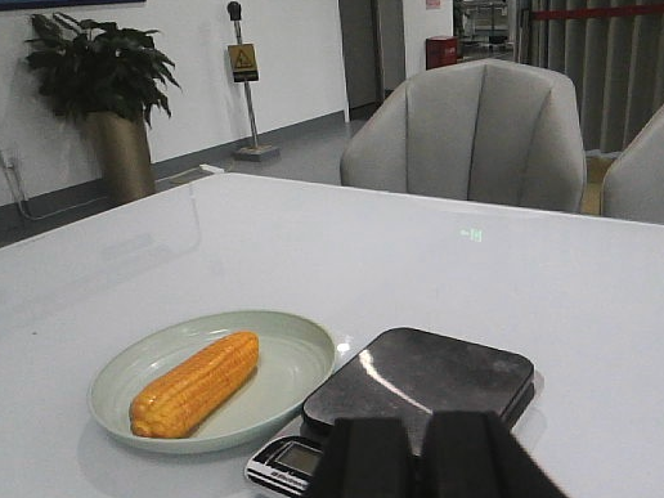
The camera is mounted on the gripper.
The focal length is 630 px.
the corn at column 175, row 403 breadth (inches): 1.8
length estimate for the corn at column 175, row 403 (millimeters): 126
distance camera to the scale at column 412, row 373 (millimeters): 484
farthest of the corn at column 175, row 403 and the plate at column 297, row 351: plate
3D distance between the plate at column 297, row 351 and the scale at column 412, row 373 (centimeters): 13.9
